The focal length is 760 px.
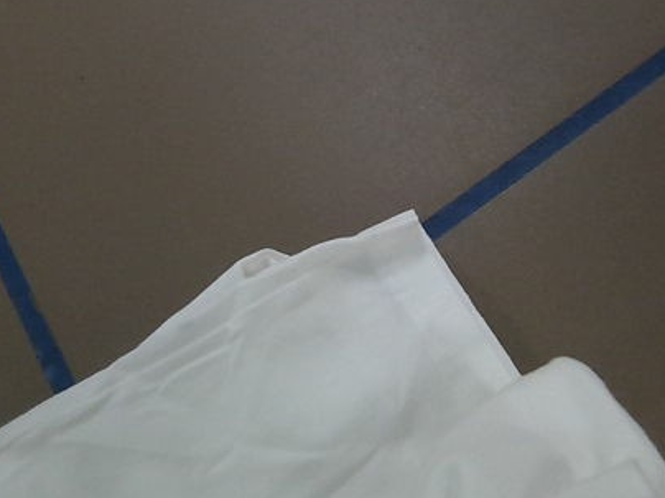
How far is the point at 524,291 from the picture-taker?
29.1 cm

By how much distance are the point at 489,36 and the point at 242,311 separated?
166mm

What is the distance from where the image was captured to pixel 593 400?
0.186 m

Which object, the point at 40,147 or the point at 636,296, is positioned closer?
the point at 636,296

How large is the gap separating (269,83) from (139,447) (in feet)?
0.569

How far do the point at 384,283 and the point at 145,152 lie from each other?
141 millimetres

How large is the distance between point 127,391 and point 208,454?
0.046m

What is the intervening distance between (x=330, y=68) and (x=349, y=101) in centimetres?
2.3

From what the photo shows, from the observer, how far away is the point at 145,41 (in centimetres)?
39.8

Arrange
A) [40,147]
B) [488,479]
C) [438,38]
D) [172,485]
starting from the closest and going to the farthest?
1. [488,479]
2. [172,485]
3. [438,38]
4. [40,147]

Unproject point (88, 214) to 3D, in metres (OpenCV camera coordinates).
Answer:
(-0.114, -0.016, 0.363)

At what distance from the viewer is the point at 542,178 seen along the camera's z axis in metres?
0.307

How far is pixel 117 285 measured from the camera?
0.342 m

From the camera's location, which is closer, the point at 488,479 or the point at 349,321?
the point at 488,479

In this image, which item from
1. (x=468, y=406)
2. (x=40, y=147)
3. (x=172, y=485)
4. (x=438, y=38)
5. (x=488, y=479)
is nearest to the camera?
(x=488, y=479)

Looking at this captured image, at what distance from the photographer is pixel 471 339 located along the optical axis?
28.3cm

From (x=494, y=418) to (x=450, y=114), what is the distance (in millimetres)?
177

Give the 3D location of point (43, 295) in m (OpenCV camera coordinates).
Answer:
(-0.129, 0.020, 0.351)

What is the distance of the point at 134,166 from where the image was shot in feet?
1.202

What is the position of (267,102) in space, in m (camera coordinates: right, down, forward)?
(-0.031, -0.069, 0.360)

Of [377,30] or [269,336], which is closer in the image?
[269,336]

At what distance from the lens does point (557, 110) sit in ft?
1.041

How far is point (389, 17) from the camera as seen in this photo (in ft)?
1.185
